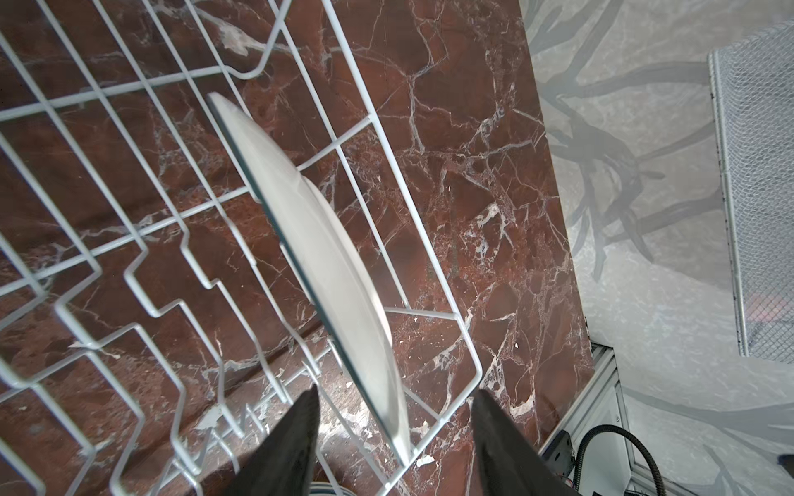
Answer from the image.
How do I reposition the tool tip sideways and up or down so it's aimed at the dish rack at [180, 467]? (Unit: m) Shift 0.164 m left and 0.150 m down.
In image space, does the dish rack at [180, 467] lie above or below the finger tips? In the shot, the dish rack at [180, 467] is below the finger tips.
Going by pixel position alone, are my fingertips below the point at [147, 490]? No.
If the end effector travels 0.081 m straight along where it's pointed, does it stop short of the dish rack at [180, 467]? no
